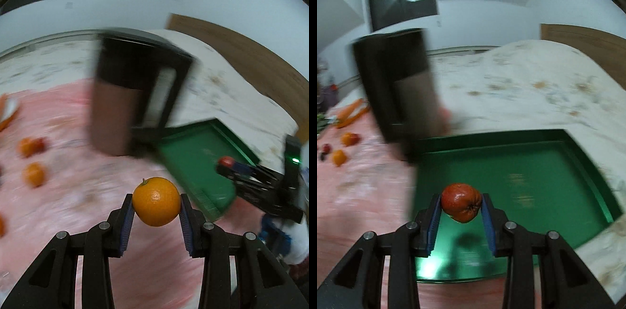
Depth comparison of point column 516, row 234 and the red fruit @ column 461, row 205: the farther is the red fruit @ column 461, row 205.
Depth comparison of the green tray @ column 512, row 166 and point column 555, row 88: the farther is point column 555, row 88.
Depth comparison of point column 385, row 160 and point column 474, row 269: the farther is point column 385, row 160.
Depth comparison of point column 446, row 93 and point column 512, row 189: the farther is point column 446, row 93.
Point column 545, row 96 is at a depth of 17.1 inches.
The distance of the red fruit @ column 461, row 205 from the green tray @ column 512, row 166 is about 6.1 inches.
